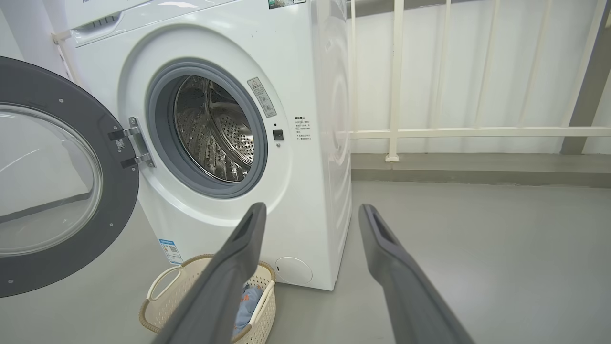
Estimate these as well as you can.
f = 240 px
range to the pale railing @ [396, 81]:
112.3 centimetres
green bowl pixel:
green bowl not found
